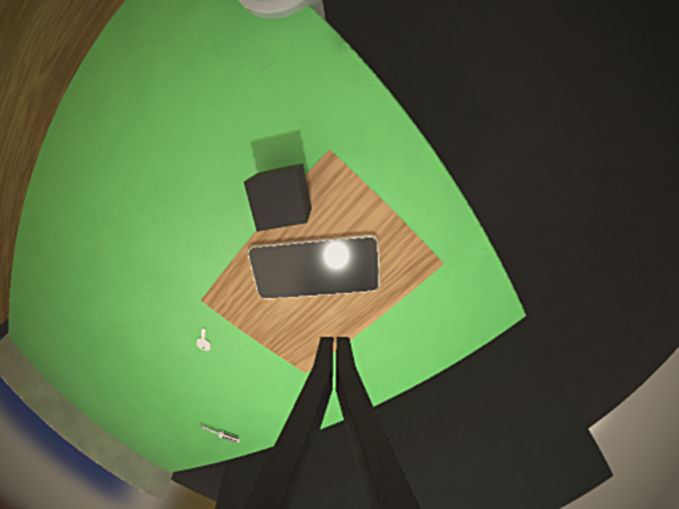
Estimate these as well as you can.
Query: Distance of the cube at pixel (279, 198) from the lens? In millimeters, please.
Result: 274
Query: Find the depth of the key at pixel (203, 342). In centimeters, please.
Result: 42.1
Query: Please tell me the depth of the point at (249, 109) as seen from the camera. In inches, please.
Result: 11.2
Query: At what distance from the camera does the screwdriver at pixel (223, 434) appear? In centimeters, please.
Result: 53.1
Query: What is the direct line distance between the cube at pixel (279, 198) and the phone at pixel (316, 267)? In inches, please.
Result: 4.4
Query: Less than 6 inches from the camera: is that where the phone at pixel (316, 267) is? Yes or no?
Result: no
